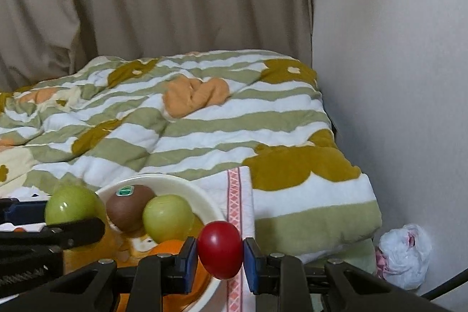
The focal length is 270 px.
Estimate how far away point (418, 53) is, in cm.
42.1
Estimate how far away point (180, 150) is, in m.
0.702
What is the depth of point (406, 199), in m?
0.569
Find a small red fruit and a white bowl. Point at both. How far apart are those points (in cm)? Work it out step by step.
Small red fruit: pixel (219, 243), depth ≈ 13.1 cm
White bowl: pixel (205, 209), depth ≈ 29.2 cm
Gap across the image ≈ 1.4 cm
Depth gap = 29.2 − 13.1 = 16.1 cm
Total distance = √(gap across the image² + depth gap²) = √(1.4² + 16.1²) = 16.2 cm
